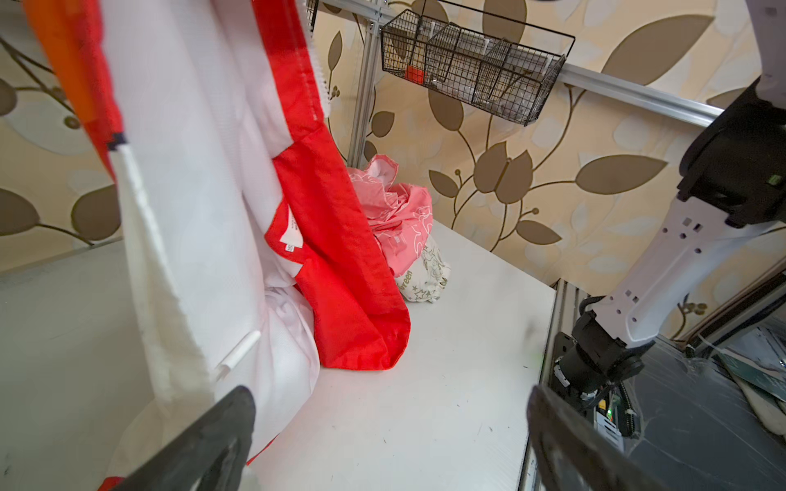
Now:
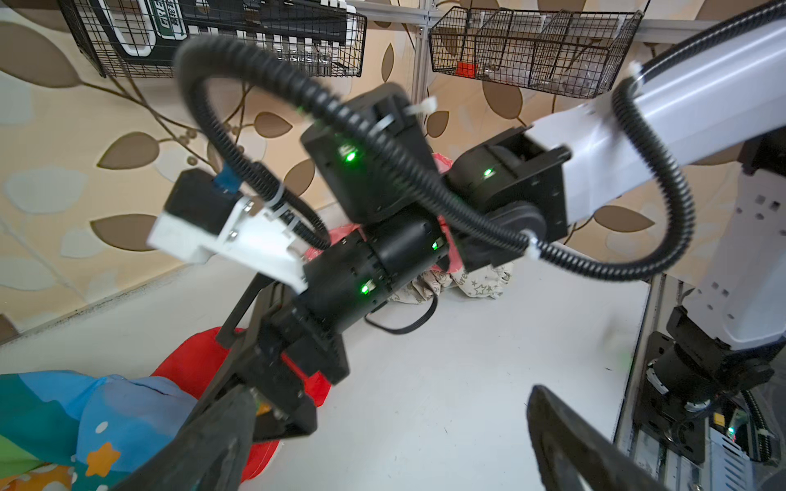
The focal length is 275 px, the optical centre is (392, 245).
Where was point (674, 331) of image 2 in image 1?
[579, 332]
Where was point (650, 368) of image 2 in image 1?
[557, 365]
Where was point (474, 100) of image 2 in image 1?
[419, 106]
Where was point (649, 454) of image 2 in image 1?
hidden
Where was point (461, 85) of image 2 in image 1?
[407, 89]
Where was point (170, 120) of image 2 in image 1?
[37, 63]
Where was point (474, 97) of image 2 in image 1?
[420, 104]
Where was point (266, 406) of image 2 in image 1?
hidden
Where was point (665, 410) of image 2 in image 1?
[567, 400]
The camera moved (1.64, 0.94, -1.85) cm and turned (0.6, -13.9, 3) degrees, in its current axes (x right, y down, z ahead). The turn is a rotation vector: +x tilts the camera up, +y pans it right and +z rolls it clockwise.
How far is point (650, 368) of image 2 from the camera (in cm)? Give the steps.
Match in image 1: (557, 365)
Lens distortion: small, but non-square pixels can throw off triangulation
Depth ≈ 41.3 cm
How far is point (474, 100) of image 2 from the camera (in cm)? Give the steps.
Match in image 1: (419, 106)
Lens distortion: small, but non-square pixels can throw off triangulation
Depth ≈ 75.4 cm
